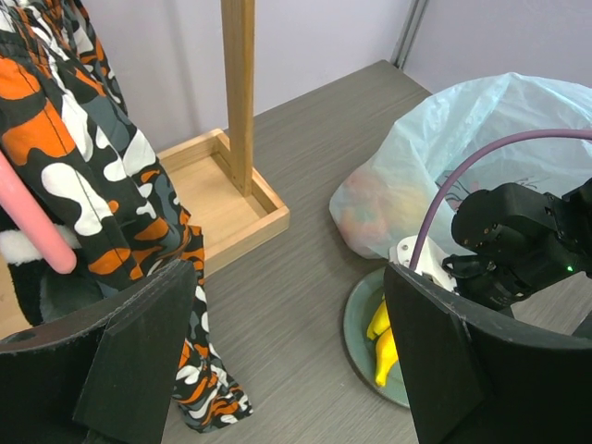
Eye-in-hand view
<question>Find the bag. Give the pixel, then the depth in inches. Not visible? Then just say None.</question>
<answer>(444, 139), 20.9in</answer>
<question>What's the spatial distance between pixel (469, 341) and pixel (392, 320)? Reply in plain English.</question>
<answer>About 2.4in, straight-line.</answer>
